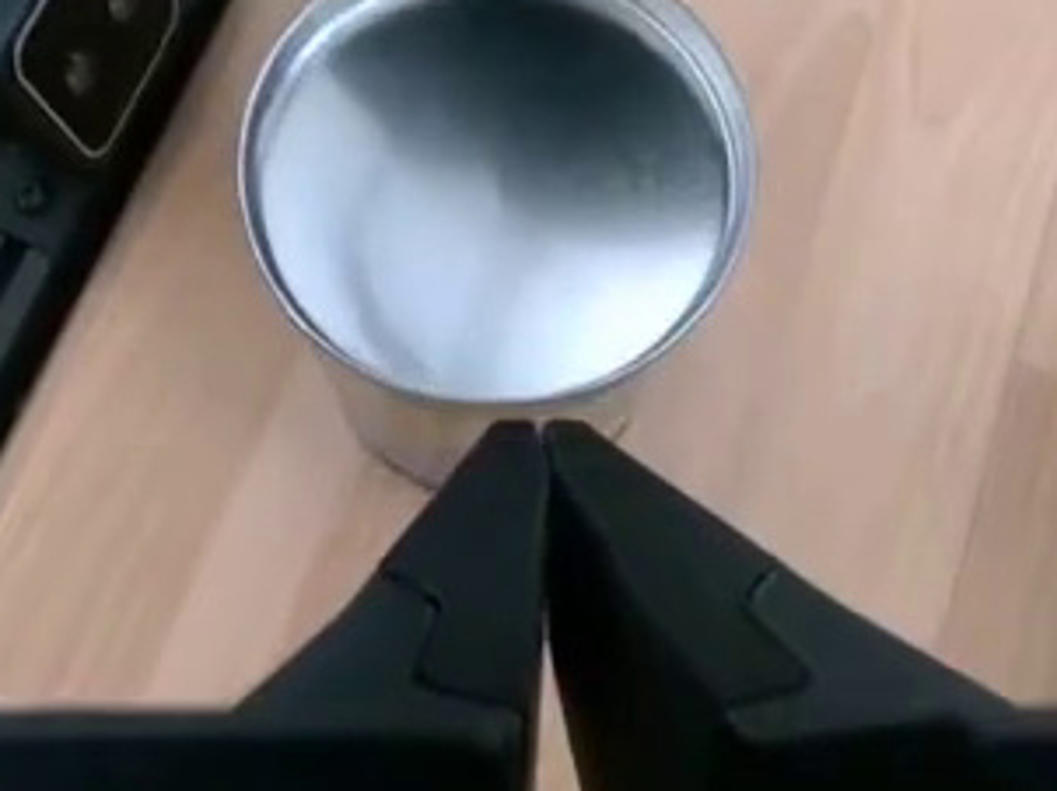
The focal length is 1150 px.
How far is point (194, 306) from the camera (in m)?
0.249
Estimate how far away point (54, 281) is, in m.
0.249
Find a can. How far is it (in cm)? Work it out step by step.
Location: (495, 187)
Edges: (291, 320), (702, 23)
Span in pixels = √((702 - 291)² + (320 - 23)²) = 507 px
True span ≈ 6.9 cm
Distance = focal length × true span / span in pixels = 1150 × 6.9 / 507 = 15.7 cm
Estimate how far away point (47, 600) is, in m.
0.231
